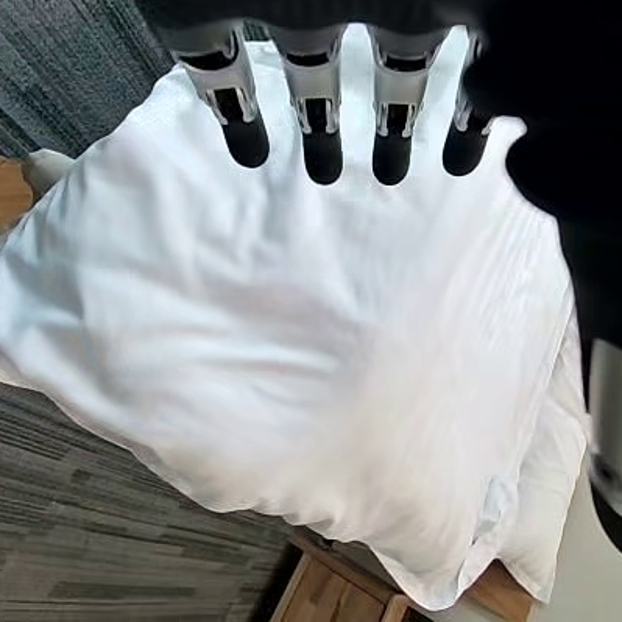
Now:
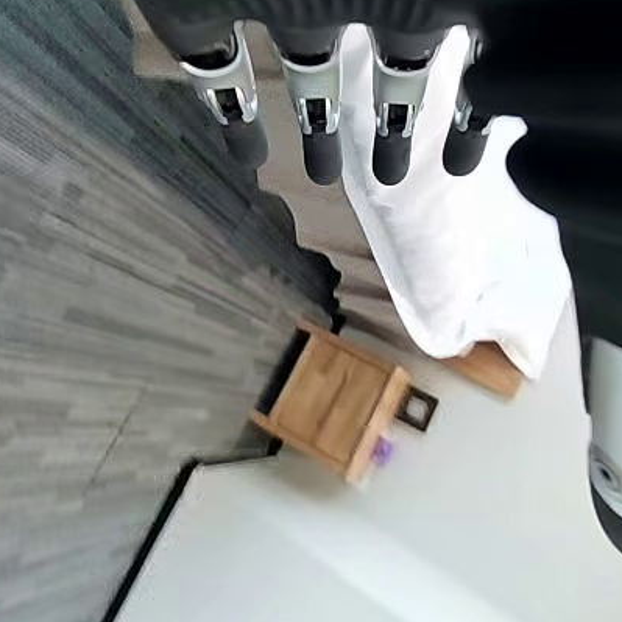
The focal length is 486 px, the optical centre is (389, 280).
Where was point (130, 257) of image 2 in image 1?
[124, 521]
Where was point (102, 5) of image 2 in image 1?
hidden
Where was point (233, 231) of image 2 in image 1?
hidden
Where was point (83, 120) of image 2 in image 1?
hidden
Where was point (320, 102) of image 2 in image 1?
on the gripper
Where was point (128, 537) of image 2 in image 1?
out of view
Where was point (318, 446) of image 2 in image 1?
out of view
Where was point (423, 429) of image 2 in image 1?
out of view
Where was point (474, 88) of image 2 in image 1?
on the gripper
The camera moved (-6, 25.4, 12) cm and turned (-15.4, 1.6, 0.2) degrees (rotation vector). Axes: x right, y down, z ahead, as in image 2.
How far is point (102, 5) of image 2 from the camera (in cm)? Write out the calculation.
In image 1: hidden, so can't triangulate
Depth: about 72.4 cm
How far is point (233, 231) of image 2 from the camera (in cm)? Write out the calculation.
In image 1: hidden, so can't triangulate
Depth: about 119.1 cm
